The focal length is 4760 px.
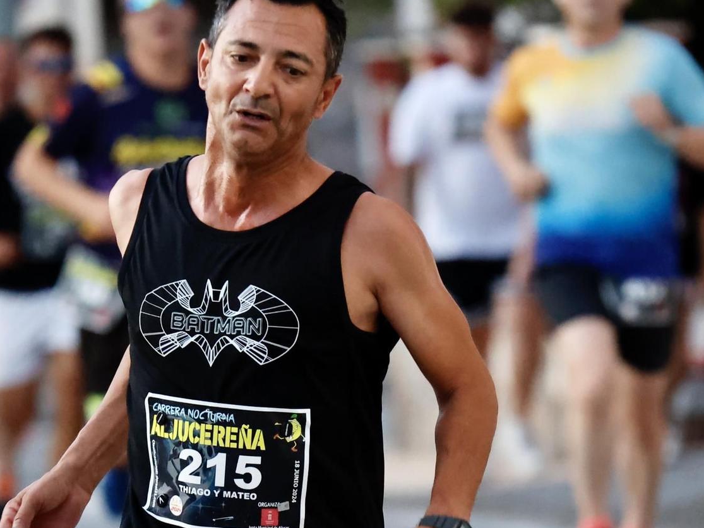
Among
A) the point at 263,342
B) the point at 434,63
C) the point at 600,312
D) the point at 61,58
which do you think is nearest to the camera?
the point at 263,342

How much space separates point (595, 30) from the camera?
15229 millimetres

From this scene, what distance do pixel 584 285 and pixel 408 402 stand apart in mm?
11015

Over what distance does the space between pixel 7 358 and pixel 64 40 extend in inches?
70.5

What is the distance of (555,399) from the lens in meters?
23.5

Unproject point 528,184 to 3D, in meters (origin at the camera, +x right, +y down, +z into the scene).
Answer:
(0.56, -0.25, 15.22)

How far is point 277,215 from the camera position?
293 inches

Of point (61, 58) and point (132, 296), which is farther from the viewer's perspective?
point (61, 58)

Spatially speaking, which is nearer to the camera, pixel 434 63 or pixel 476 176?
pixel 476 176

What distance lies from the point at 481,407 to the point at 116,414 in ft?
2.66

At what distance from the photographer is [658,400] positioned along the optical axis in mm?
15343

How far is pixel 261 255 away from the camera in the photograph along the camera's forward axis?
7340mm

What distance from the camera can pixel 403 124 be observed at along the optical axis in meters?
22.8

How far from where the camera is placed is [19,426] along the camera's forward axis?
19.9 metres

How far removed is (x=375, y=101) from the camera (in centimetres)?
4230

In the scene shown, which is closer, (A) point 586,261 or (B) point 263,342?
(B) point 263,342

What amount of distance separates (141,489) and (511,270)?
1502 cm

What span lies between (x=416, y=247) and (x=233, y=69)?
397 millimetres

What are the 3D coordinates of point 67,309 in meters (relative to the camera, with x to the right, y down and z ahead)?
(-1.12, 0.18, 18.68)

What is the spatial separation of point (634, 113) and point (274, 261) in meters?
7.63

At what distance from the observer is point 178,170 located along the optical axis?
7884mm

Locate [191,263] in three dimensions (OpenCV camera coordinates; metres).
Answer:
(-0.25, 0.00, 7.45)

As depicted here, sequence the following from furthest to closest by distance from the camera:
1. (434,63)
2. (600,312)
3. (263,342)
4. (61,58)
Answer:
(434,63), (61,58), (600,312), (263,342)
